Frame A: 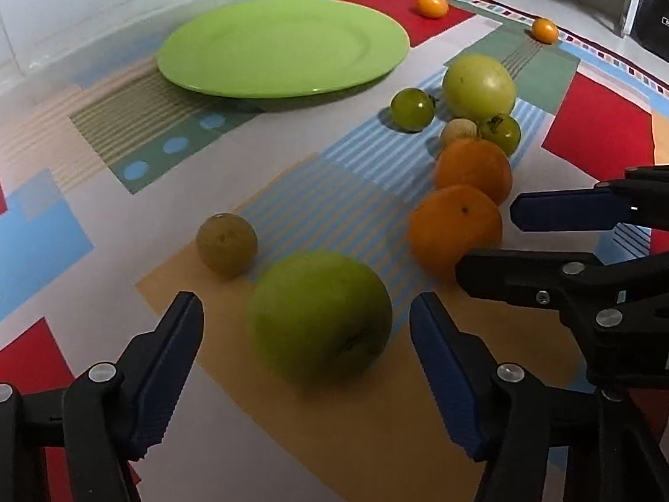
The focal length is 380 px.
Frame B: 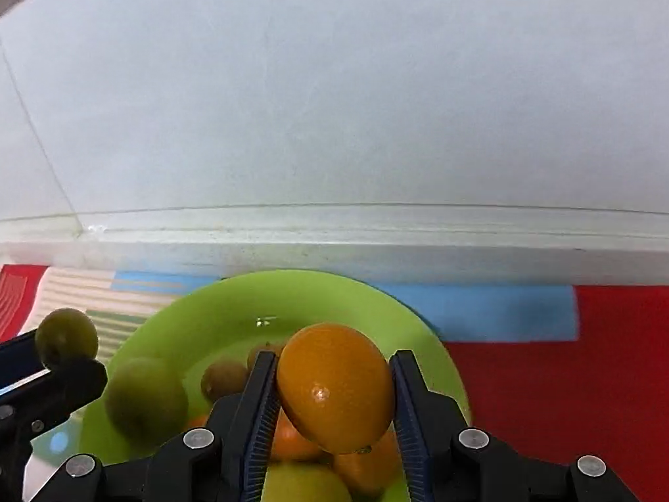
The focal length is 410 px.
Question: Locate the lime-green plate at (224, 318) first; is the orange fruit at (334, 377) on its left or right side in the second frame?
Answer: right

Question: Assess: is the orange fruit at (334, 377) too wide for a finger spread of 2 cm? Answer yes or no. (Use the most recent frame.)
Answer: yes

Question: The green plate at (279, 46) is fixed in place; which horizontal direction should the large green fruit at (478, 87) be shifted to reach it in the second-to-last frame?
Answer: left

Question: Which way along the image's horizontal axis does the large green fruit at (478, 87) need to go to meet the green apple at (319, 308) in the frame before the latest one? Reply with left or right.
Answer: left

